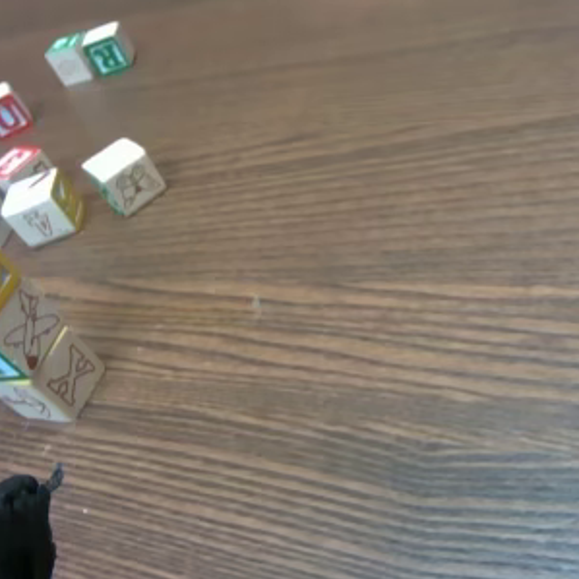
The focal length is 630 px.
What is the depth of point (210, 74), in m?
0.481
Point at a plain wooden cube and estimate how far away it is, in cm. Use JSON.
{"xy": [121, 169], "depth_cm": 35.3}
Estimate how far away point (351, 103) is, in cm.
39.0
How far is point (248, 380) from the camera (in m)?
0.257
